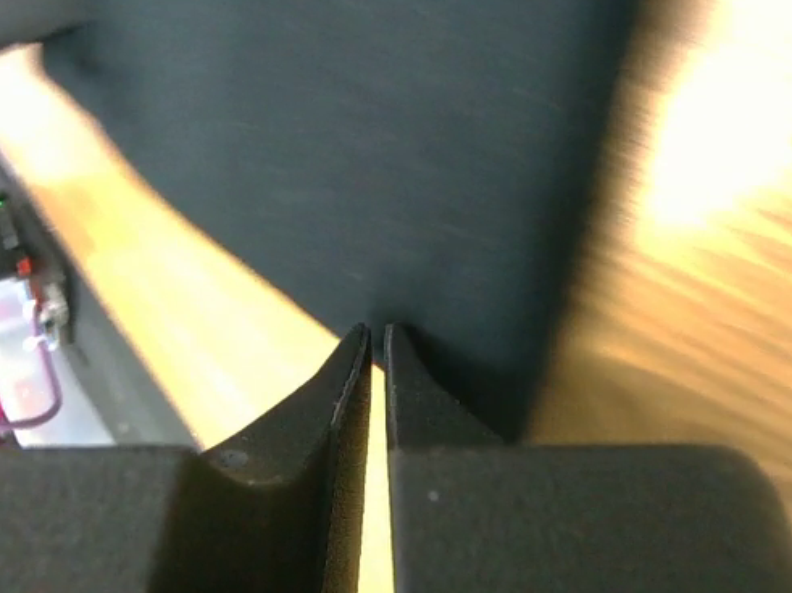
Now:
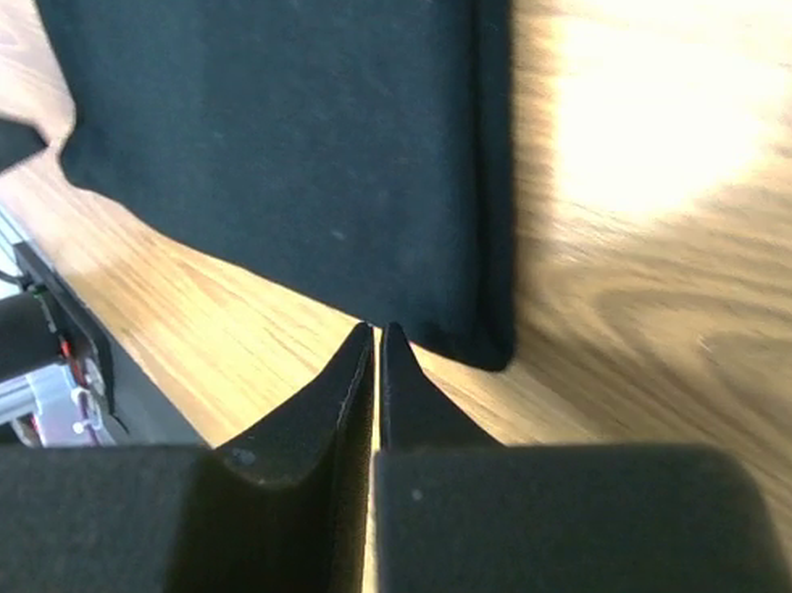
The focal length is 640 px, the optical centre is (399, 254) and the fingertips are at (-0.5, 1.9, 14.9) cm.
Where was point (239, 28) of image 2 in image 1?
[283, 11]
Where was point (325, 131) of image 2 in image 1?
[364, 163]
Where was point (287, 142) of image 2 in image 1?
[316, 158]
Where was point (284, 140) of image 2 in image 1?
[313, 155]
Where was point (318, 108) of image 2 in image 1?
[361, 136]
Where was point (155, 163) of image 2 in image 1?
[153, 109]
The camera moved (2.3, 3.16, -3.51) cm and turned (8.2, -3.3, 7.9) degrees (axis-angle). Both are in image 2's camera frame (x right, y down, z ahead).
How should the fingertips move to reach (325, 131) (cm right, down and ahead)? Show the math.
Same point in image 1: (364, 163)
Lens distortion: small
With the camera's turn undone = (364, 163) rotated by (-8.2, 3.3, -7.9) degrees = (395, 258)
Disparity in y = 258 − 131 = 127 px
Pixels from centre = 258 − 254 = 4 px
Depth = (focal length × move down − pixels from centre × move ahead) / disparity = (640 × 3.16 − 4 × (-3.51)) / 127 = (2022.4 − (-14.04)) / 127 = 2036.44 / 127 = 16.0 cm
Right of the camera = (x − centre x) × depth / focal length = (325 − 399) × 16.0 / 640 = -1.9 cm
Down from the camera = (y − centre y) × depth / focal length = (131 − 254) × 16.0 / 640 = -3.1 cm
Offset = (right, down, depth) − fingertips = (-1.9, -3.1, 16.0) − (-0.5, 1.9, 14.9) = (-1.4, -5.0, 1.1) cm
Between the fingers? no
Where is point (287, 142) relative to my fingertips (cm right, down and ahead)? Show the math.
Same point in image 1: (316, 158)
Lens distortion: small
With the camera's turn undone = (316, 158) rotated by (-8.2, 3.3, -7.9) degrees = (348, 260)
Disparity in y = 260 − 142 = 118 px
Pixels from centre = 260 − 254 = 6 px
Depth = (focal length × move down − pixels from centre × move ahead) / disparity = (640 × 3.16 − 6 × (-3.51)) / 118 = (2022.4 − (-21.06)) / 118 = 2043.46 / 118 = 17.3 cm
Right of the camera = (x − centre x) × depth / focal length = (287 − 399) × 17.3 / 640 = -3.0 cm
Down from the camera = (y − centre y) × depth / focal length = (142 − 254) × 17.3 / 640 = -3.0 cm
Offset = (right, down, depth) − fingertips = (-3.0, -3.0, 17.3) − (-0.5, 1.9, 14.9) = (-2.5, -4.9, 2.4) cm
Between the fingers? no
